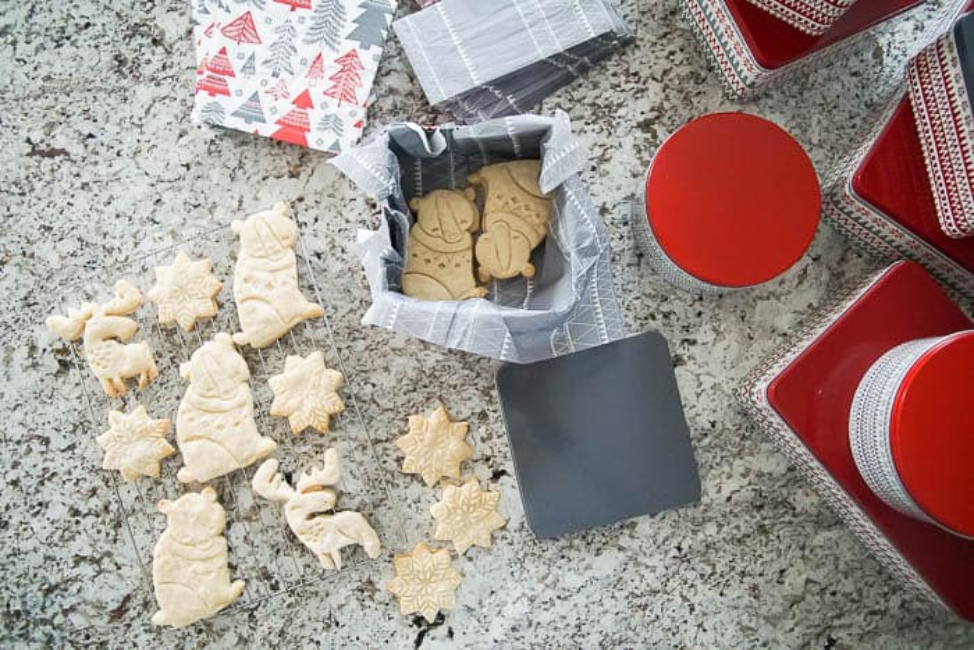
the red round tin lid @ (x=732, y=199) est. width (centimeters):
11.5
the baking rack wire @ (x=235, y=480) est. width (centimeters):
18.6
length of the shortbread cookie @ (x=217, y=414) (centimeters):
9.6
